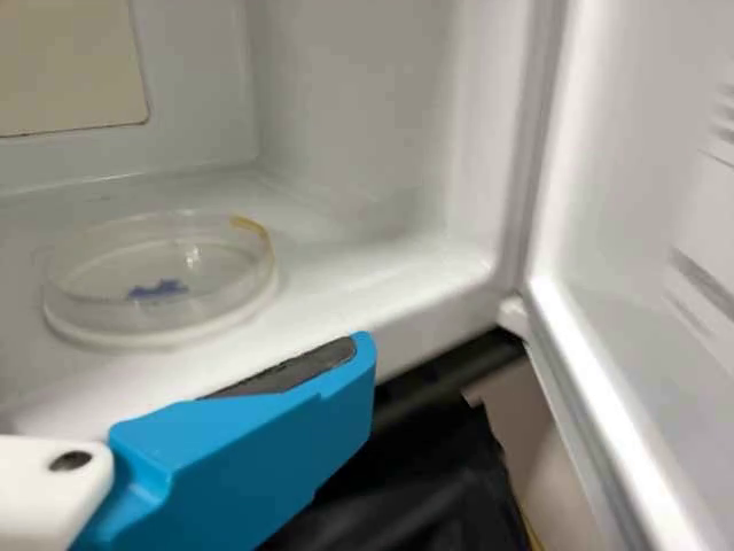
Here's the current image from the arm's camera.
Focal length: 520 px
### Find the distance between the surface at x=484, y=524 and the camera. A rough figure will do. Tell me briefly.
I'd estimate 26 centimetres.

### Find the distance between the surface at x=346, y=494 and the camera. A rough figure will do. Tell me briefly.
I'd estimate 26 centimetres.

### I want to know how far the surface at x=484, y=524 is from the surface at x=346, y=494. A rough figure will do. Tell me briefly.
Best guess: 7 centimetres.

